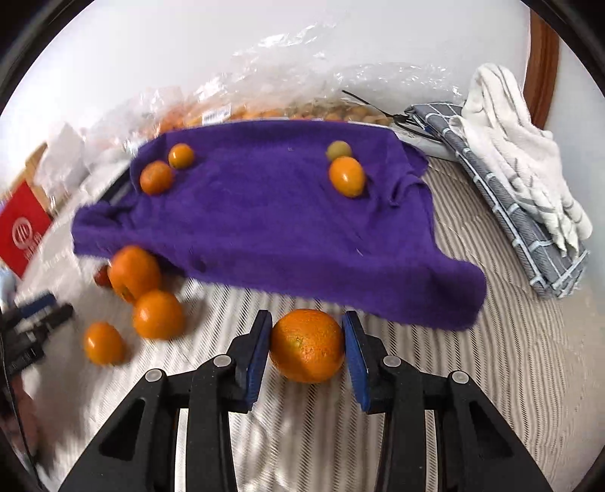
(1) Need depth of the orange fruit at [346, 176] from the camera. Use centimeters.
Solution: 18.7 centimeters
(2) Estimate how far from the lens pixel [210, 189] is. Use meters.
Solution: 0.217 meters
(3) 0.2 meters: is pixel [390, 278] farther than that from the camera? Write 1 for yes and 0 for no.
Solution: 0
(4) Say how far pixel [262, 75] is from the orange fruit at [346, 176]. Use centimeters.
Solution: 27.0 centimeters
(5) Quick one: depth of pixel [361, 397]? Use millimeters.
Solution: 68 millimeters
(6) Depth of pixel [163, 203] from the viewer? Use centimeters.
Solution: 20.7 centimeters
